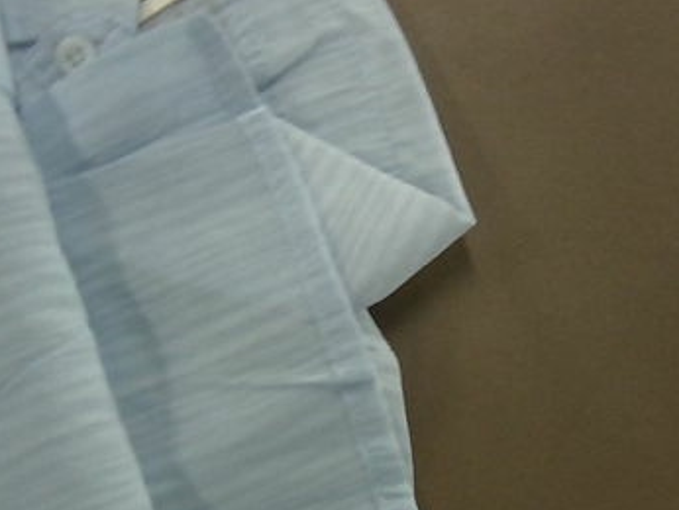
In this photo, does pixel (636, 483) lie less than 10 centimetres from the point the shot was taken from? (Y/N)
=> N
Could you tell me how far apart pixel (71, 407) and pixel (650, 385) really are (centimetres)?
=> ~15.0 centimetres
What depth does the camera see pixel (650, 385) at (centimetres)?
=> ~23.2 centimetres
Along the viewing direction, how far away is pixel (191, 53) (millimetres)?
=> ~260 millimetres
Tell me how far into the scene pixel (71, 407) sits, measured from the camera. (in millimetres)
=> ~233 millimetres
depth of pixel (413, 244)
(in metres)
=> ~0.244 metres
